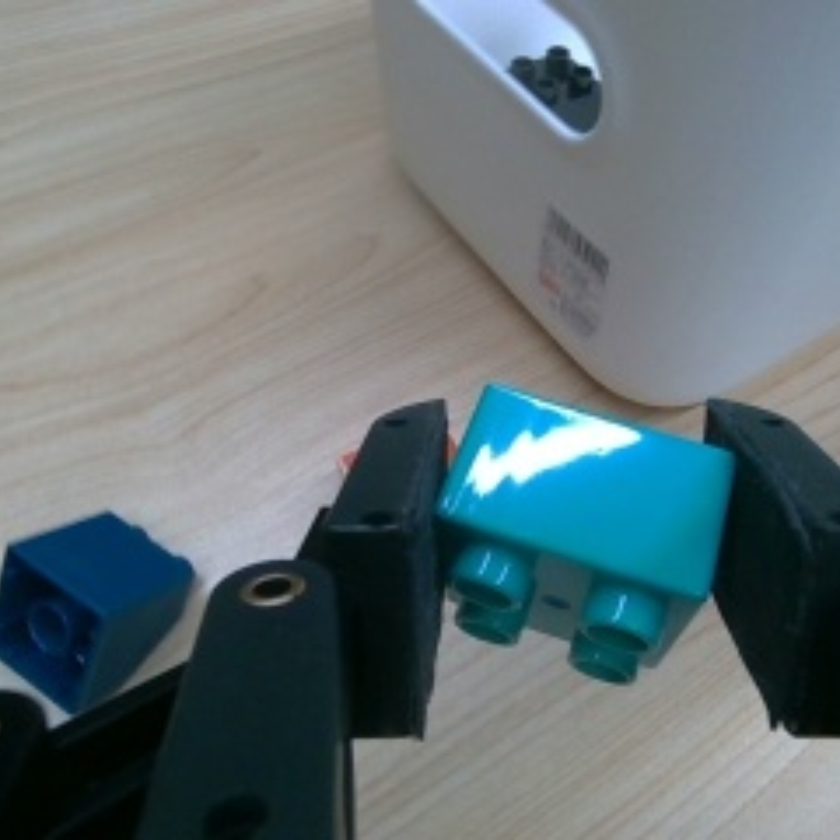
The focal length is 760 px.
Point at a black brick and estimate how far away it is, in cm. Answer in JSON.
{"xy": [561, 78], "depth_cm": 29.2}
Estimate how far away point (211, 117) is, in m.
0.302
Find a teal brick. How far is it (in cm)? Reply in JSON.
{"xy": [582, 509], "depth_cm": 7.5}
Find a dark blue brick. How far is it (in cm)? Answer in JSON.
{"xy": [85, 603], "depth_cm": 17.0}
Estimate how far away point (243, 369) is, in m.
0.241
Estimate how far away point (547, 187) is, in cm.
19.5
